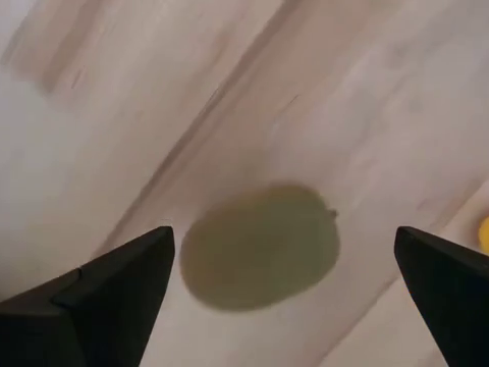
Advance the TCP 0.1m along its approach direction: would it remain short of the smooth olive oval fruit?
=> no
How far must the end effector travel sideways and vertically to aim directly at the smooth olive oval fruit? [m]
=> left 0.009m and down 0.035m
